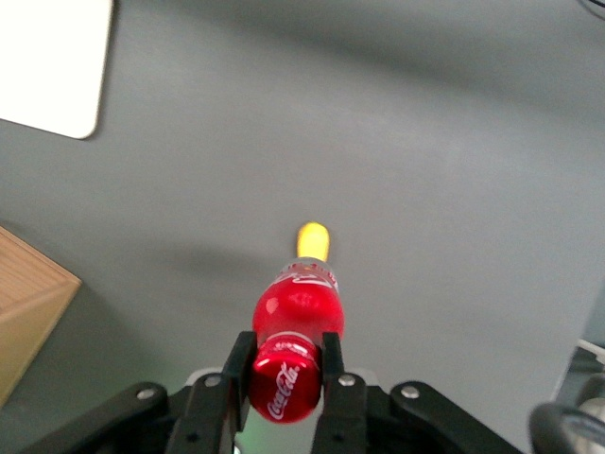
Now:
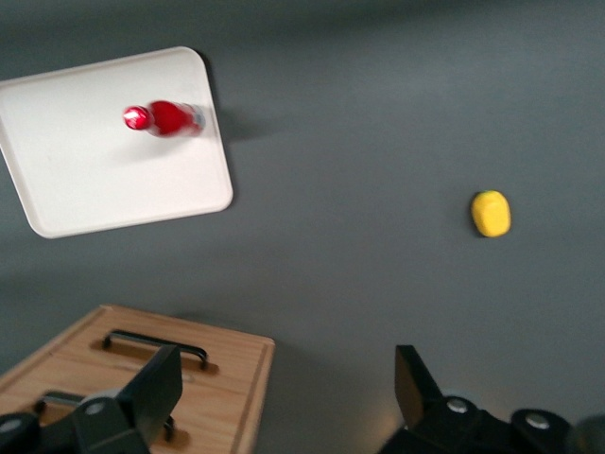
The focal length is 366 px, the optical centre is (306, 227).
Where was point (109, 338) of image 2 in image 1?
out of view
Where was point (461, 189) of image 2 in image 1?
[297, 213]
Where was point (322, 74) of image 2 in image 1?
[214, 59]
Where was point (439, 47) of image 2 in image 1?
[319, 82]
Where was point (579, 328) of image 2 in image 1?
hidden
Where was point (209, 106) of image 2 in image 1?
[104, 41]
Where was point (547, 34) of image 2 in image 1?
[410, 112]
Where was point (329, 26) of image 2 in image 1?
[234, 21]
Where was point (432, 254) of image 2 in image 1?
[253, 261]
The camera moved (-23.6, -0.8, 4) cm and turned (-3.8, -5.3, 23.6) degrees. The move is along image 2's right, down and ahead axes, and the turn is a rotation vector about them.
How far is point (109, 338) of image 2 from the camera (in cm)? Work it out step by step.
Match in image 1: out of view, so can't triangulate
Depth by eye ≈ 57.1 cm
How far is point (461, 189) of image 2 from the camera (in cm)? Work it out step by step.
Match in image 1: (297, 213)
Lens distortion: small
Corrected for the turn = (297, 213) rotated by (3.8, 5.3, -23.6) degrees = (320, 187)
Disparity in x = 320 − 461 = -141 px
Pixels from centre = 320 − 306 = 14 px
Depth = (focal length × move right − pixels from centre × move ahead) ÷ disparity = (366 × (-23.6) − 14 × 4) ÷ (-141) = (-8637.6 − 56) ÷ (-141) = -8693.6 ÷ (-141) = 61.7 cm
